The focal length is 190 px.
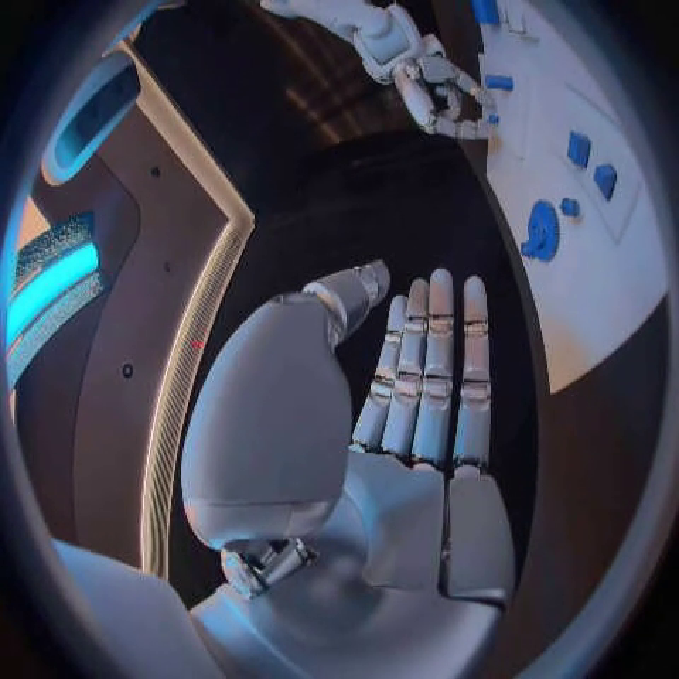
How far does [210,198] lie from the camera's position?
1340mm
